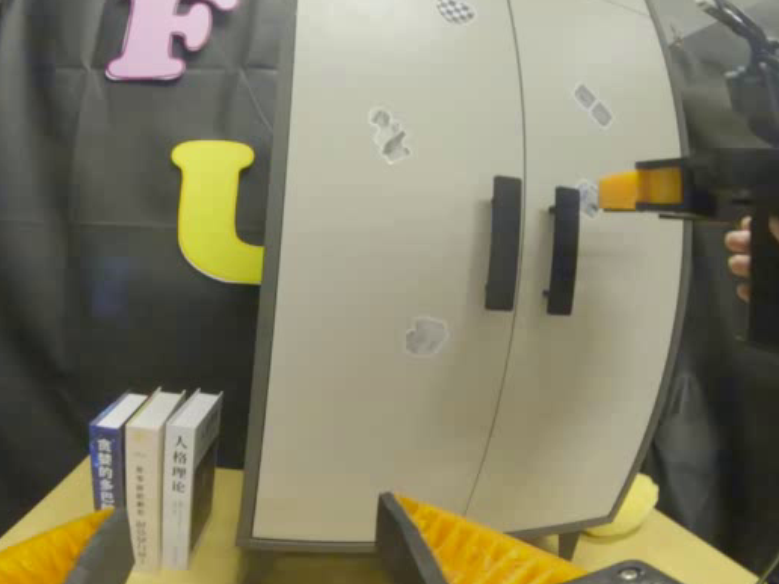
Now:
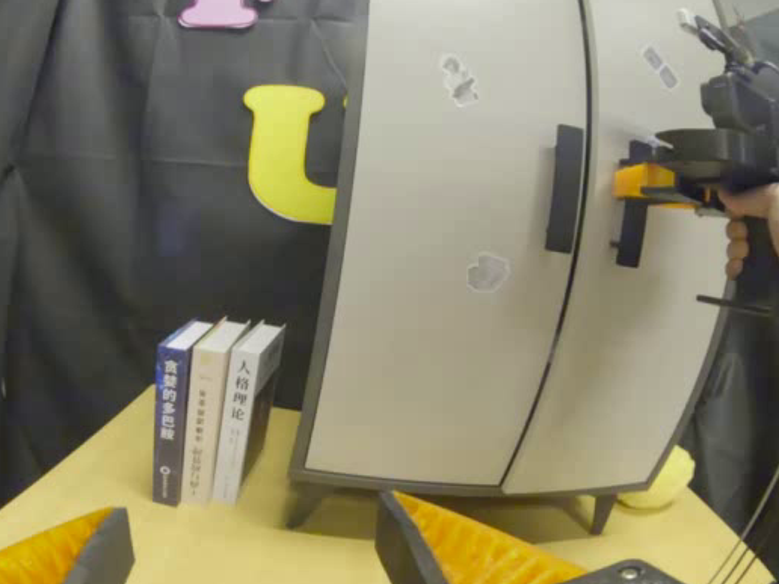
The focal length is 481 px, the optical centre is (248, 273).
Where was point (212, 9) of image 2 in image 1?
[139, 60]
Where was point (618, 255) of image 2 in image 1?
[550, 312]
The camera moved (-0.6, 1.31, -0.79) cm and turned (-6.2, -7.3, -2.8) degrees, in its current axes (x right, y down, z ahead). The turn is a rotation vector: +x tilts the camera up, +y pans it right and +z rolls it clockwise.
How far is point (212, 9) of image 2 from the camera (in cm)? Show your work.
Same point in image 1: (139, 60)
Lens distortion: too large to triangulate
Depth by eye: about 38.3 cm
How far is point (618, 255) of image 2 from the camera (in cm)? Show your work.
Same point in image 1: (550, 312)
Lens distortion: too large to triangulate
Depth by eye: about 16.5 cm
